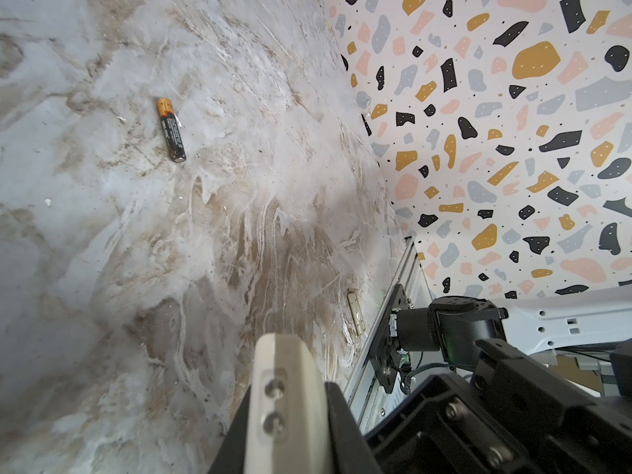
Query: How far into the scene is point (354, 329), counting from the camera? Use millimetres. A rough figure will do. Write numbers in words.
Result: Three hundred sixty-one millimetres
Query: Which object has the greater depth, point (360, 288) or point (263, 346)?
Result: Point (360, 288)
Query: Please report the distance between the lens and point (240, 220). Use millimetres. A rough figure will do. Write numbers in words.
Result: Two hundred thirty-six millimetres
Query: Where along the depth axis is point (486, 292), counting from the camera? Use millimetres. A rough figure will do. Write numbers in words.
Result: Seven hundred six millimetres
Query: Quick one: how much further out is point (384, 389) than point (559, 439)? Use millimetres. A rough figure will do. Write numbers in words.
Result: Two hundred eighty-two millimetres
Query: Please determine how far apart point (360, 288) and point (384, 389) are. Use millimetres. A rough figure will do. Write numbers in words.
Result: One hundred thirty-seven millimetres
